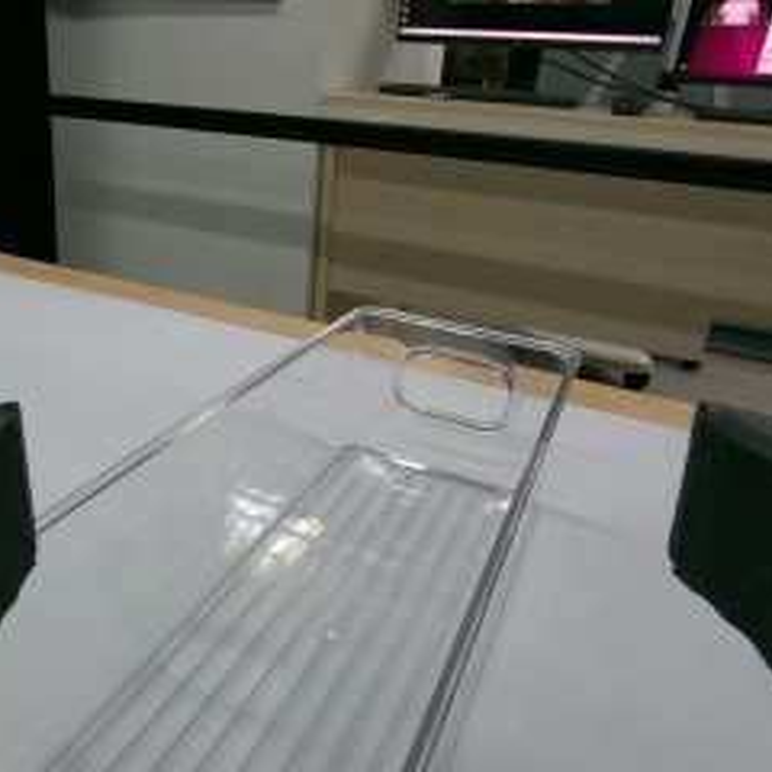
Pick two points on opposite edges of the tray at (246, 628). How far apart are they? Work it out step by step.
Actual size ≈ 10.0 cm
Edge pixels: (82, 489), (481, 635)
Apparent size = √((481 − 82)² + (635 − 489)²) = 425 px
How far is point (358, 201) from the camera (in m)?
1.519
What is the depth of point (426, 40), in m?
1.704
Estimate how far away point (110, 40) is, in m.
1.597
